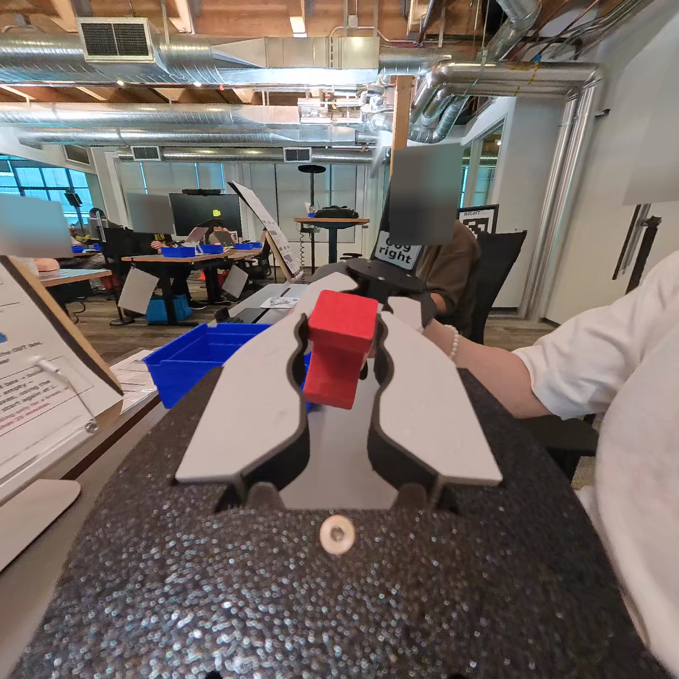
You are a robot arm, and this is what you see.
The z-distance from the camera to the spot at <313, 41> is 283.0 cm.
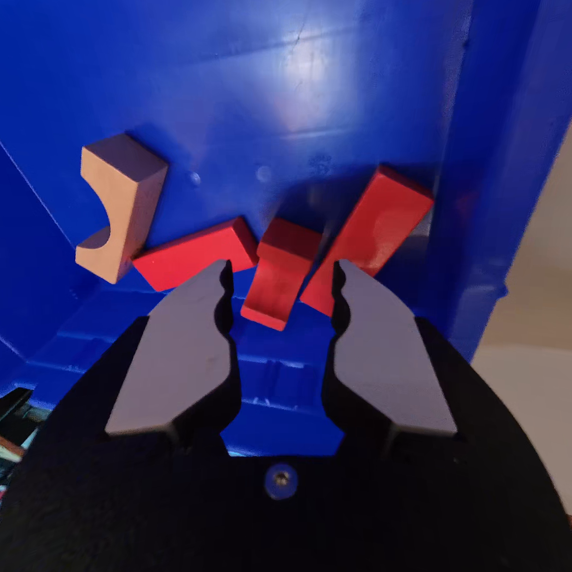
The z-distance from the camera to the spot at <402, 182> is 12.7 cm.
